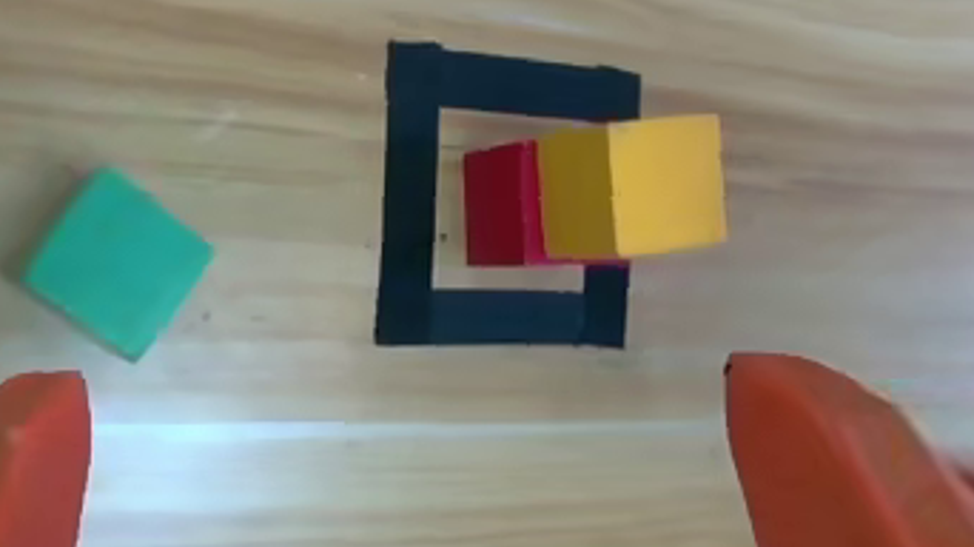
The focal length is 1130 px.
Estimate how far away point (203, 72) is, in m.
0.359
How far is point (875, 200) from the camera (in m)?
0.462
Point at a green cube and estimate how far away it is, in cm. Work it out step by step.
Location: (121, 263)
Edges: (57, 219), (177, 307)
Apparent size = √((177 − 57)² + (307 − 219)²) = 149 px
True size ≈ 4.1 cm
Depth = focal length × true size / apparent size = 1130 × 4.1 / 149 = 31.1 cm
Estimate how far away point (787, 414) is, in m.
0.123
